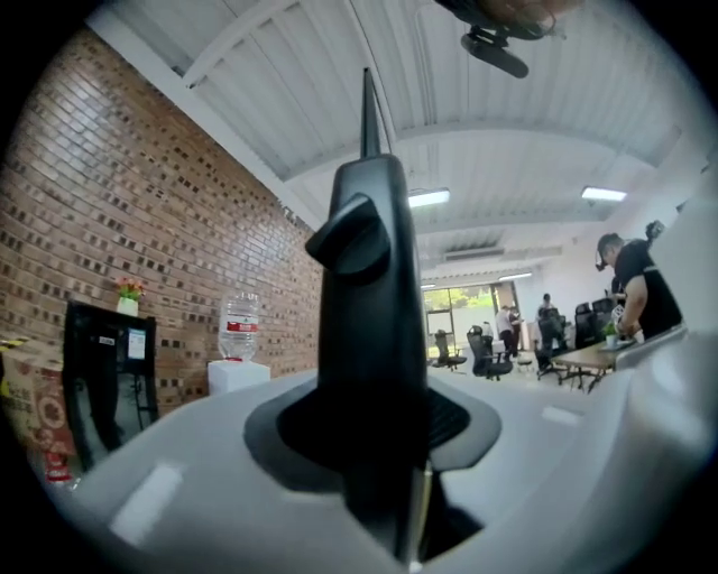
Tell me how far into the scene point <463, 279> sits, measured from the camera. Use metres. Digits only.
3.616
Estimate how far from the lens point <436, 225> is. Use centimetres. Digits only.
240.8
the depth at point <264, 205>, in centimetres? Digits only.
130.6
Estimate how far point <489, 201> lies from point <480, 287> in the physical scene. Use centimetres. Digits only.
231.5
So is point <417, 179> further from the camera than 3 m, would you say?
no
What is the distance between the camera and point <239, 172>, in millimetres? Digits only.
1031
